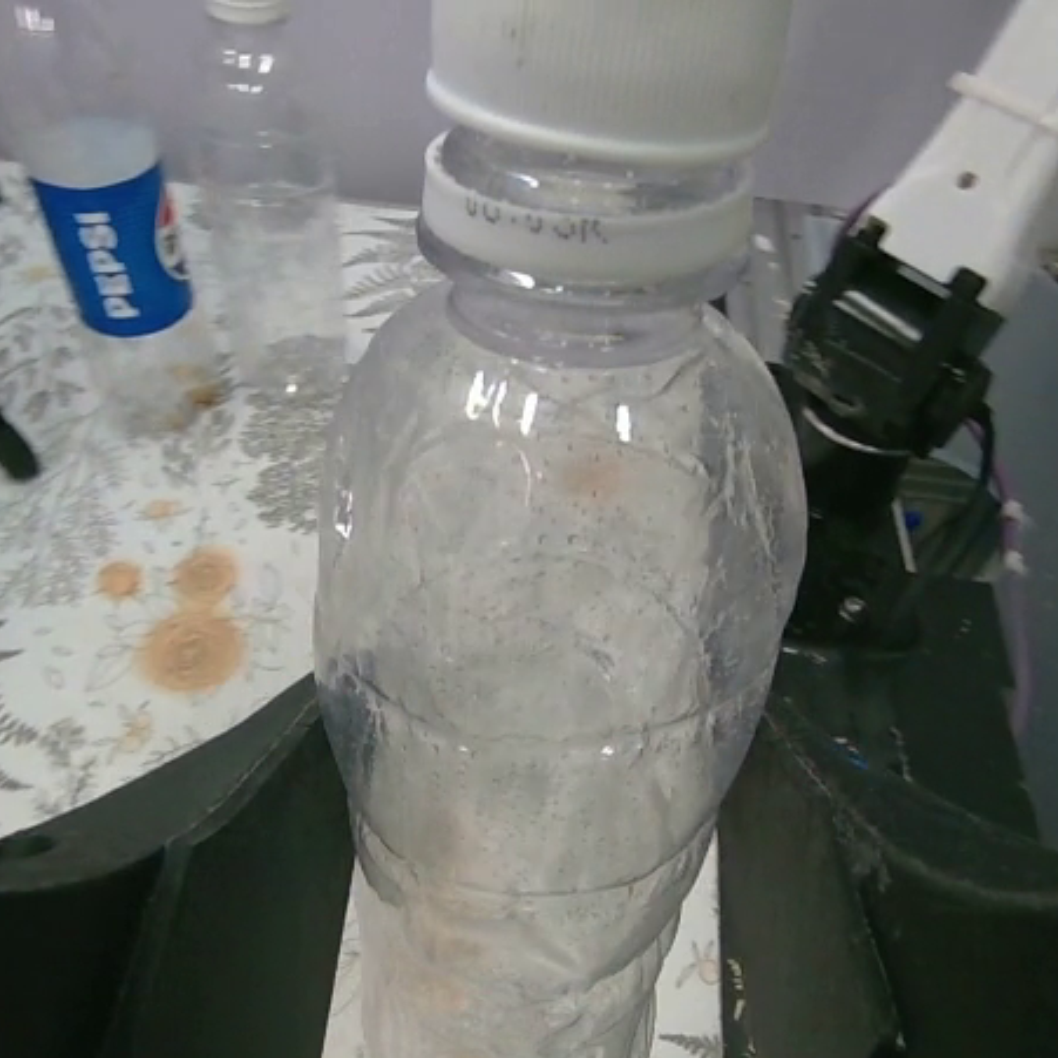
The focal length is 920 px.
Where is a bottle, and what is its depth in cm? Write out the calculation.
Pixel: (263, 158)
Edge pixels: (207, 214), (334, 188)
Apparent size = √((334 − 207)² + (214 − 188)²) = 130 px
True size ≈ 6.1 cm
Depth = focal length × true size / apparent size = 920 × 6.1 / 130 = 43.2 cm
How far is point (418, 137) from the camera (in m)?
0.643
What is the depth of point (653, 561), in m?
0.094
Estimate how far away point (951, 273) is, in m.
0.362
